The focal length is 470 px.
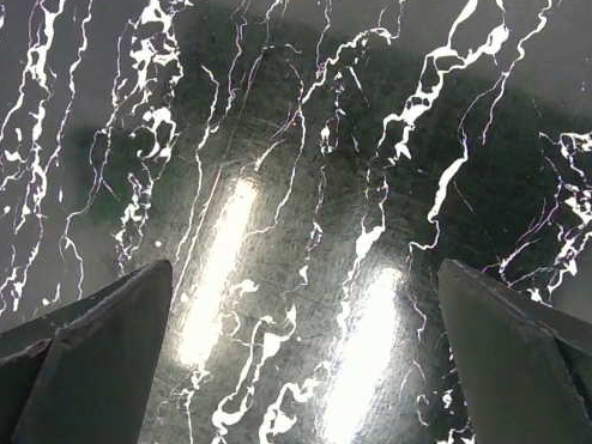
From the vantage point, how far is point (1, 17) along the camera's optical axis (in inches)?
16.30

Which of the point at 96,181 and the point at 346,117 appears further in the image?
the point at 96,181

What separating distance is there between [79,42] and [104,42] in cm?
2.5

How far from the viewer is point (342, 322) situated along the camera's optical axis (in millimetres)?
348

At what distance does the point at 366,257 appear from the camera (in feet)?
1.12

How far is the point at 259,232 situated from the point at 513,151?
7.48 inches

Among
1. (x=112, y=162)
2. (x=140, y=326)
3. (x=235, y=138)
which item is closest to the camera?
(x=140, y=326)

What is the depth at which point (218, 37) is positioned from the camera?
14.19 inches

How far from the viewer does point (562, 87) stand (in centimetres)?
29.8

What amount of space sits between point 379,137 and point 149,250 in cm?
20.6

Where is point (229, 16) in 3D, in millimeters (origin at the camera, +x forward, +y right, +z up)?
(357, -51, 159)

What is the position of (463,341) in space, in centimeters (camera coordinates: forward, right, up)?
(12.7, 4.6, -3.3)

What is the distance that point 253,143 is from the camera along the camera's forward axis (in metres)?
0.36

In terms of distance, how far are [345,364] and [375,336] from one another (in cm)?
3.1

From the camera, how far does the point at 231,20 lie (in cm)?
35.7

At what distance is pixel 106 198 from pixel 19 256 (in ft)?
0.35

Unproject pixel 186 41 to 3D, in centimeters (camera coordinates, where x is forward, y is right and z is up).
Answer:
(36.8, -8.6, 14.3)

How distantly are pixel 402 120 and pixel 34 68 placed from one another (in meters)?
0.32

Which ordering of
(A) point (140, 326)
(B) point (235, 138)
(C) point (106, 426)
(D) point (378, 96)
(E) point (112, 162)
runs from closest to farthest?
1. (C) point (106, 426)
2. (A) point (140, 326)
3. (D) point (378, 96)
4. (B) point (235, 138)
5. (E) point (112, 162)

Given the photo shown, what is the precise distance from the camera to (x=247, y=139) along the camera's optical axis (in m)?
0.36

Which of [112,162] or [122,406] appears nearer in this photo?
[122,406]

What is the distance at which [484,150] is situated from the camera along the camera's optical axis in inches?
12.35

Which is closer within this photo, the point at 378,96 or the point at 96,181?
the point at 378,96
